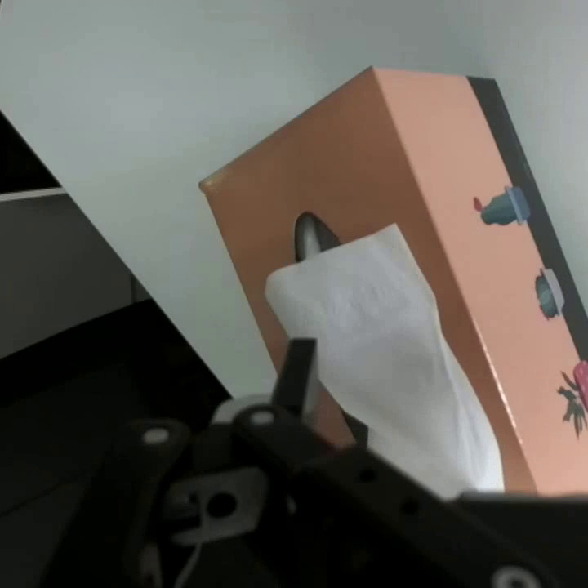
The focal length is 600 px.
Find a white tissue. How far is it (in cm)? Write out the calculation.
Location: (349, 299)
Edge pixels: (341, 405), (449, 349)
Size in the image = √((449 - 341)² + (405 - 349)²) = 122 px
Real size ≈ 4.3 cm
Distance = focal length · real size / size in the image = 600 · 4.3 / 122 = 21.1 cm
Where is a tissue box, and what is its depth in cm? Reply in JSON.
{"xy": [400, 153], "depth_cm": 22.8}
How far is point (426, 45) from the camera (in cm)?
33.6
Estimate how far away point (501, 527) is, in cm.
8.9
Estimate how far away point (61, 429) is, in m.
0.647
